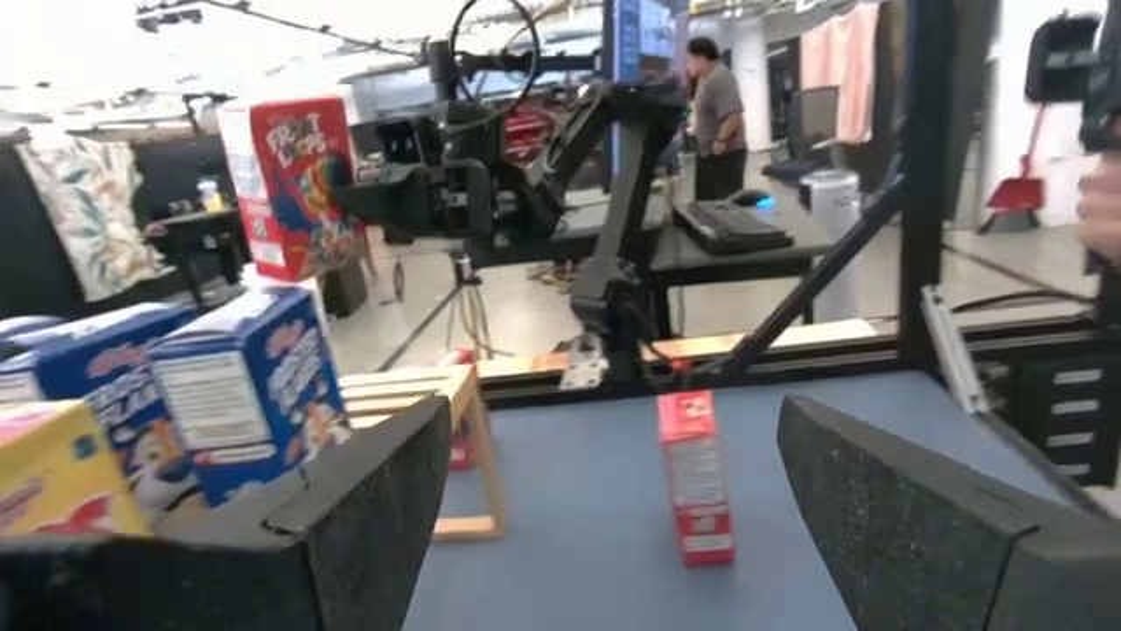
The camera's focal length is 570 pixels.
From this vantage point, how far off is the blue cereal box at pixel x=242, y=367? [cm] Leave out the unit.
22.8

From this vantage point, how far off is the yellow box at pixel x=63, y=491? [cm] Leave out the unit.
17.3

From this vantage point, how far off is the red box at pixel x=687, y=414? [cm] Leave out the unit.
43.5

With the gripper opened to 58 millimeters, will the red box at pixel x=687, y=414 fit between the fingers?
Yes.

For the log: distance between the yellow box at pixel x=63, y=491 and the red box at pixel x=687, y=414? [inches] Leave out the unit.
14.2

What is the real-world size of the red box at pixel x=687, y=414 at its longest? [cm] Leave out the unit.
13.3

